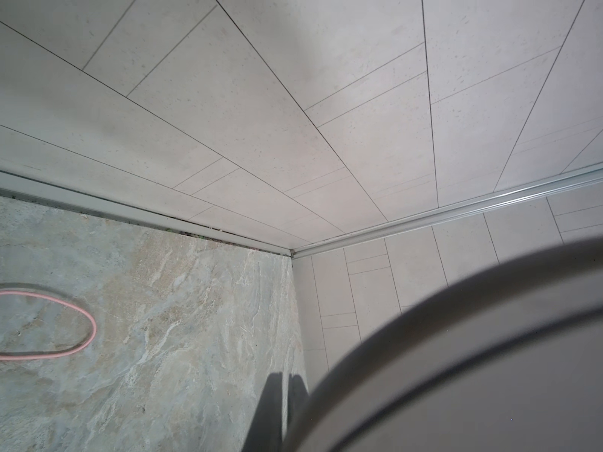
Prompt: Taking 0.34 meters as the threshold, is pixel [407, 256] beyond it from the camera?
[a] No
[b] Yes
Response: [b] Yes

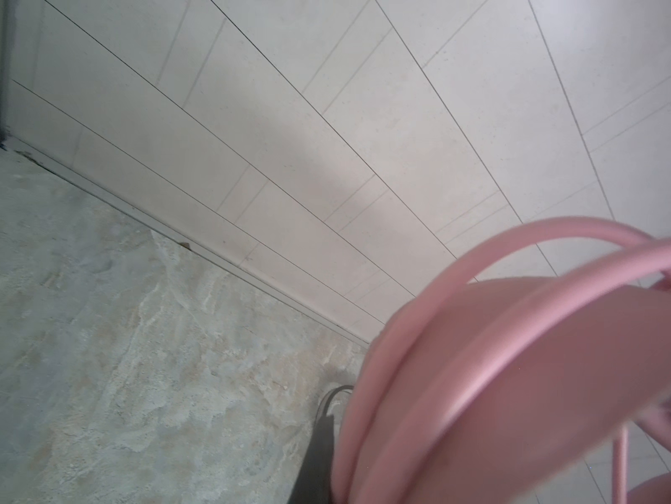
Prompt: Taking 0.2 meters as the threshold, is pixel [560, 59] beyond it from the camera?
[a] No
[b] Yes
Response: [b] Yes

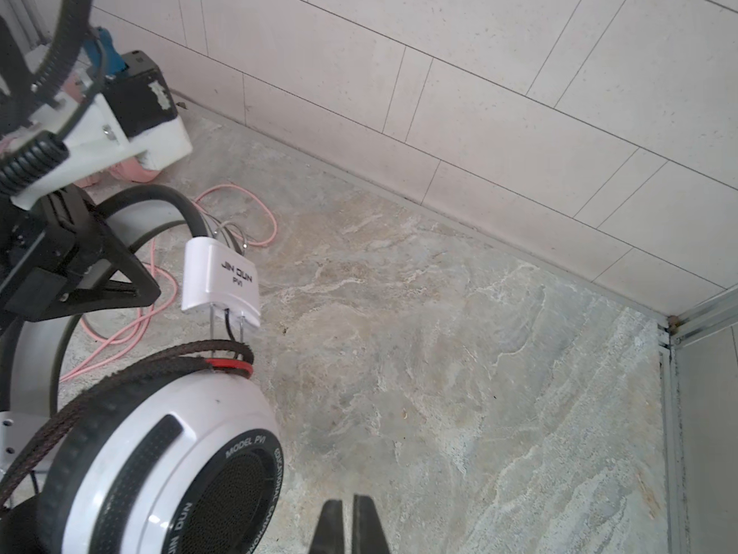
Prompt: Taking 1 meter as the threshold, is pixel [221, 68] beyond it from the camera?
[a] Yes
[b] No
Response: [b] No

